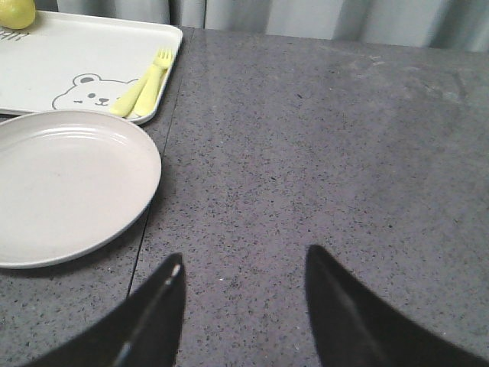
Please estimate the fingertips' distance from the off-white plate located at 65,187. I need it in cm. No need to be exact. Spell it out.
Thirty-one centimetres.
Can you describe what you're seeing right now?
I see a dark speckled tabletop with a pale round plate on the left, and behind it a white tray with a bear drawing and yellow utensils on it.
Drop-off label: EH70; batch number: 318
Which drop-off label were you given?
EH70
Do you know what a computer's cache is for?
It keeps frequently used data close at hand so it can be reached faster.
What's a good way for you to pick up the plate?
Grip the rim, keep it level.
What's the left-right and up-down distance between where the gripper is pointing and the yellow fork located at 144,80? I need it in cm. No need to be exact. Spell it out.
Fourteen centimetres left; one centimetre up.
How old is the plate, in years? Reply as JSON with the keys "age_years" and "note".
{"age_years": null, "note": "I can't tell the plate's age from a photo."}
